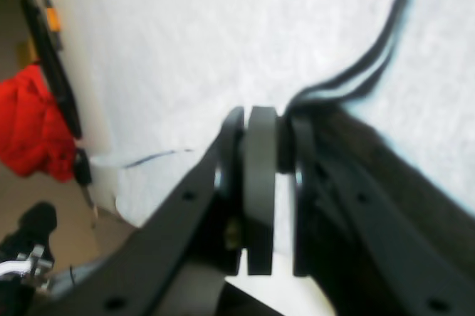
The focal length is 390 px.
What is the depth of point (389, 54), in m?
0.10
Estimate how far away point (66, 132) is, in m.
1.84
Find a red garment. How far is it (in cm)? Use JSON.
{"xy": [29, 134], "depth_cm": 183.4}
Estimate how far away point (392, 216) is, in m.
0.08
